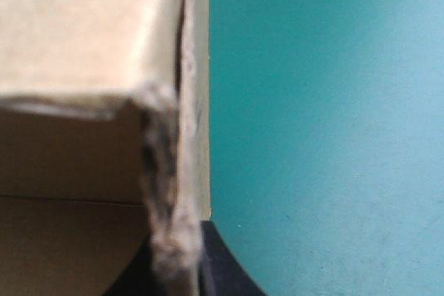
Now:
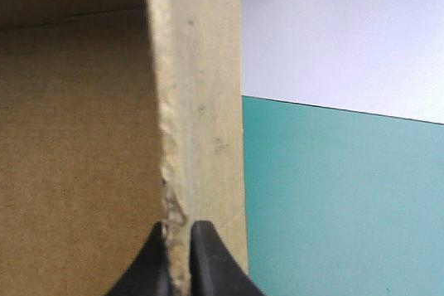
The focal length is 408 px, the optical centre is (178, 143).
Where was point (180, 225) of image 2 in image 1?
moved
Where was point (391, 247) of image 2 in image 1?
out of view
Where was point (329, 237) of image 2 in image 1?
out of view
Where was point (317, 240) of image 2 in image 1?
out of view
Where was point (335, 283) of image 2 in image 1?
out of view
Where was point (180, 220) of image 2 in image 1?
moved
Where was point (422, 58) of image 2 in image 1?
out of view
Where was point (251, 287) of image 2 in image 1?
on the gripper
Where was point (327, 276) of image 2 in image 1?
out of view
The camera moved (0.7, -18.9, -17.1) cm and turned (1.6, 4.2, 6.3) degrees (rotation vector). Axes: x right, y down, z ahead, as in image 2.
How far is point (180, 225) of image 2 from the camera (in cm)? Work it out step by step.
Same point in image 1: it moved, so can't triangulate
Estimated depth ≈ 10.1 cm
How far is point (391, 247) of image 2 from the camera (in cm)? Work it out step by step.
Same point in image 1: out of view, so can't triangulate
Estimated depth ≈ 42.8 cm
